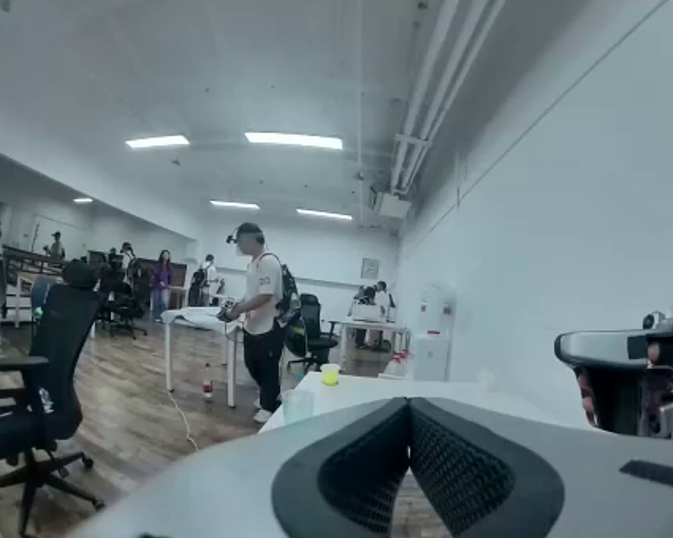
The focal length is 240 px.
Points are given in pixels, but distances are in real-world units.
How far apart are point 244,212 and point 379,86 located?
4.603 m

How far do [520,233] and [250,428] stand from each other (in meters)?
2.322

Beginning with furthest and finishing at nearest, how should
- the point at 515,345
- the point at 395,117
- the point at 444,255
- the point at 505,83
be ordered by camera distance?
the point at 395,117, the point at 444,255, the point at 505,83, the point at 515,345

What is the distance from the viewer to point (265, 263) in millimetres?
1913

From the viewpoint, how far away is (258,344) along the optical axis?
1.910 metres

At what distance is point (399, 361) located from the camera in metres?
2.369

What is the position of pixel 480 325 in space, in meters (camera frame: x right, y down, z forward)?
(0.917, 0.366, 1.321)

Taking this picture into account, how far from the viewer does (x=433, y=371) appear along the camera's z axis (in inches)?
67.41

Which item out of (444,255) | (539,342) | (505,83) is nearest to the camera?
(539,342)

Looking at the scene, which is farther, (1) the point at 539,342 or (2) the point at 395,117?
(2) the point at 395,117

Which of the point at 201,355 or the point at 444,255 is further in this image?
the point at 201,355

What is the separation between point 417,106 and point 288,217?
14.548ft

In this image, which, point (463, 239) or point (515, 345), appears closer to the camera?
point (515, 345)

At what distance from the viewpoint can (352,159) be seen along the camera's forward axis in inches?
155.07

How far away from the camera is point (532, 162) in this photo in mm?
934

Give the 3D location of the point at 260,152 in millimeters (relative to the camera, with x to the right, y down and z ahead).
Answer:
(-1383, -2005, 4081)

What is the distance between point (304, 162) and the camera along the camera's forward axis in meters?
4.361

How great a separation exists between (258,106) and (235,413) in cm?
374.2

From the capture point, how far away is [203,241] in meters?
6.188

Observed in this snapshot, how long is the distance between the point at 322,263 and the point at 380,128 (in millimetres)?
3165

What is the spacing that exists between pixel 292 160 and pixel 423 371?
13.725ft

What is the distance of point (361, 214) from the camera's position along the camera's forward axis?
521.6 cm

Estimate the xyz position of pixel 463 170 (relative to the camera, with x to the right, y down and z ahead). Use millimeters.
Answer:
(1173, -994, 2005)
